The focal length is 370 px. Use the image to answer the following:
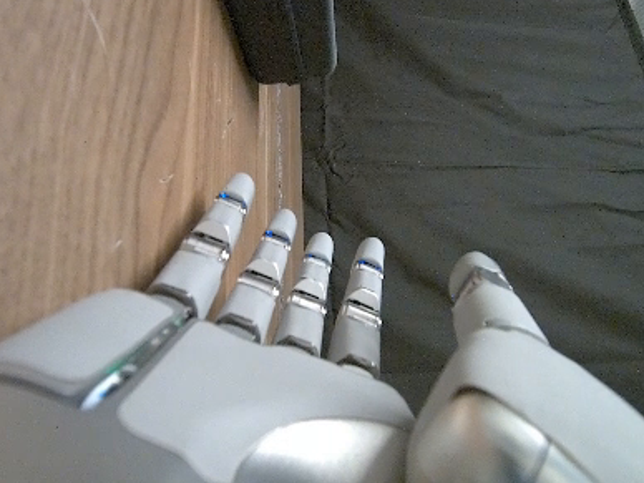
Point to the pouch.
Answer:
[276, 10]

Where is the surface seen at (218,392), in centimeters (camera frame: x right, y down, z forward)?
(-1.8, 2.4, 6.2)

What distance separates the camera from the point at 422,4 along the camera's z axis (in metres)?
0.899

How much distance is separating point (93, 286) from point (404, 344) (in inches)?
22.56

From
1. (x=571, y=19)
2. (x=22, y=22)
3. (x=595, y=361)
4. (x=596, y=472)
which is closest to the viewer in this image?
(x=596, y=472)

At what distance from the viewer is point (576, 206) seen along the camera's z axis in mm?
692

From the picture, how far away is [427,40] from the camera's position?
0.858 metres

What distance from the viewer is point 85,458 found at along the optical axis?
49mm

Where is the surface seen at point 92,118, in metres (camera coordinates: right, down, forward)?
(-0.067, -0.033, 0.108)

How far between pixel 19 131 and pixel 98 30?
47 mm

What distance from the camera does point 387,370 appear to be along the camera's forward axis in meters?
0.607

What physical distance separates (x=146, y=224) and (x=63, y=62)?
1.95 inches

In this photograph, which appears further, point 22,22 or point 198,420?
point 22,22

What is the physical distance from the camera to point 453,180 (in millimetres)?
726

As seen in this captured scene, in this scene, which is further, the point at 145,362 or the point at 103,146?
the point at 103,146

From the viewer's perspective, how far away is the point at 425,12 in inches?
35.03

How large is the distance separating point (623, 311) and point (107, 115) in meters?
0.775

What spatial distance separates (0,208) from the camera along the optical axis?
0.078 meters
